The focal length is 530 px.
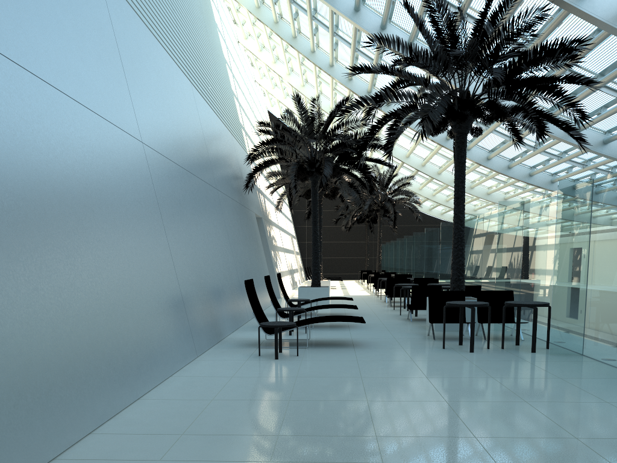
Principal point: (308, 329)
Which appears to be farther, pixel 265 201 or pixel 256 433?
pixel 265 201

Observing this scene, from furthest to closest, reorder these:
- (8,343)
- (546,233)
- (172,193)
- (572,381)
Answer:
(546,233) → (172,193) → (572,381) → (8,343)

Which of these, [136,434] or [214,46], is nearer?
[136,434]

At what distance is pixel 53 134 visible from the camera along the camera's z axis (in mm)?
5054

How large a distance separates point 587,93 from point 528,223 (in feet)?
18.9

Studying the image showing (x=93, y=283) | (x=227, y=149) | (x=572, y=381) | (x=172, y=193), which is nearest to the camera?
(x=93, y=283)

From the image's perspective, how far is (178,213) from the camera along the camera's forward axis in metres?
8.80

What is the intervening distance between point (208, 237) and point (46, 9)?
5.39 m

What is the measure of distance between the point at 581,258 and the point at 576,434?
4.42 m

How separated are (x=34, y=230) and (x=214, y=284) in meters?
5.98

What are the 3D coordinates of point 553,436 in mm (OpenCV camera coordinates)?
(2035, 892, 4365)

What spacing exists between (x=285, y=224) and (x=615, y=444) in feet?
98.4

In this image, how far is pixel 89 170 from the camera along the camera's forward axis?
18.6ft

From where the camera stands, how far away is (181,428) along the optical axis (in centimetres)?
464

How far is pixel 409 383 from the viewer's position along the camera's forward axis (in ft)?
20.6

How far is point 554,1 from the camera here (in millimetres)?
10241

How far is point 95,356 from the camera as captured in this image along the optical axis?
16.1 ft

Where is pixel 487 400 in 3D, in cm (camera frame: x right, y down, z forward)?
(187, 75, 551)

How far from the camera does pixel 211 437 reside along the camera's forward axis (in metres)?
4.39

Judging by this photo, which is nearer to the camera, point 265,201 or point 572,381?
point 572,381

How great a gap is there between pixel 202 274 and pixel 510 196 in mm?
22433

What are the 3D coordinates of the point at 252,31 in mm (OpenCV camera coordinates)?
(-2731, -14421, 25464)

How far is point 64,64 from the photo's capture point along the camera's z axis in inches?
222
